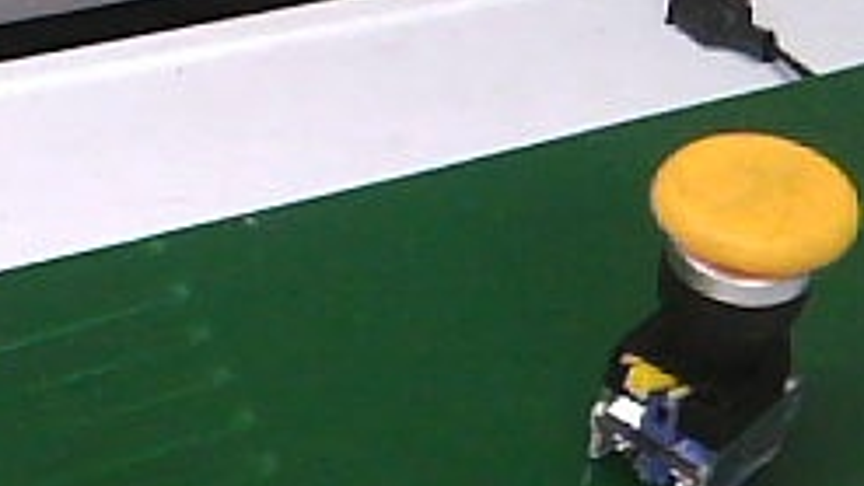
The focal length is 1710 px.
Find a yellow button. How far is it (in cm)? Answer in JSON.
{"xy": [760, 208], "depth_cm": 31.7}
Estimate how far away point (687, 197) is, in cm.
32.2
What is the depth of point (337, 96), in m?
0.579
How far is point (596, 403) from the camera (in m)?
0.388
